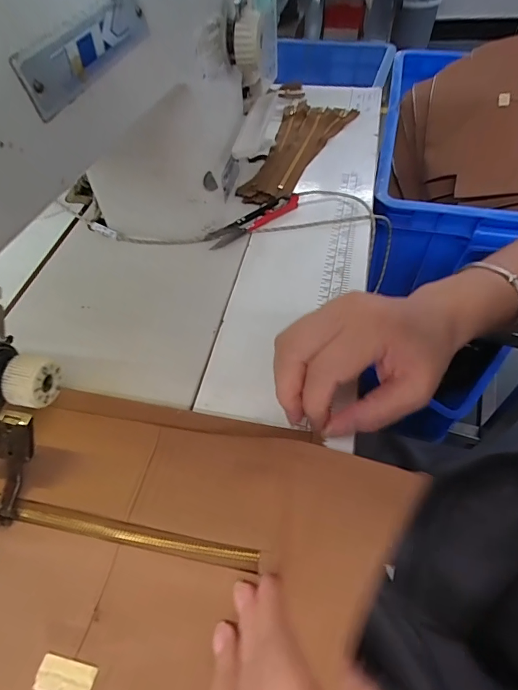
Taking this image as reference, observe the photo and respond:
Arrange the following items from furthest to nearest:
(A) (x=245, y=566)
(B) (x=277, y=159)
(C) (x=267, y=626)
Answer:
(B) (x=277, y=159), (A) (x=245, y=566), (C) (x=267, y=626)

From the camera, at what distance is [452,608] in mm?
360

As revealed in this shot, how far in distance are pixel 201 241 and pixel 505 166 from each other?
70.5 centimetres

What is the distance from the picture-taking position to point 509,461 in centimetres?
39.7

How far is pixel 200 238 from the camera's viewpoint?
393 mm

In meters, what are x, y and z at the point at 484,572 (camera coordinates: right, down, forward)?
(0.197, 0.199, 0.363)

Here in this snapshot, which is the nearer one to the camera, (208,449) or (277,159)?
(208,449)

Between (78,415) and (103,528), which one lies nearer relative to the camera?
(103,528)

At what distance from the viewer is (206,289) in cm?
36.1

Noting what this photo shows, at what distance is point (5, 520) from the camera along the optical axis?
0.243 metres

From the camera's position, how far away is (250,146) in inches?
14.04

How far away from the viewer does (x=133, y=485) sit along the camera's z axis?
0.253m

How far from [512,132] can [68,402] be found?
798 mm

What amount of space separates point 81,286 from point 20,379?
22.8 centimetres

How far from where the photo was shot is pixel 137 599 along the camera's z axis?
21.9cm

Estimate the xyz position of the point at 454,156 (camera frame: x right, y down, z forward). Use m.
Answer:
(0.343, -0.332, 0.730)

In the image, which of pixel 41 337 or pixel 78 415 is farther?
pixel 41 337

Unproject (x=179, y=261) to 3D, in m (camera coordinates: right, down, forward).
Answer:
(-0.073, -0.077, 0.383)

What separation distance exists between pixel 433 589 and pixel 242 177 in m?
0.446

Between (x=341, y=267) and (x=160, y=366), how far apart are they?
0.585 feet

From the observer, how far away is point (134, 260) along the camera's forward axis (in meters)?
0.382

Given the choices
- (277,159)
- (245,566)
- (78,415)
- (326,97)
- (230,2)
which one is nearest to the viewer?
(245,566)

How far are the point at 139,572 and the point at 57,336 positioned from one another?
0.635ft
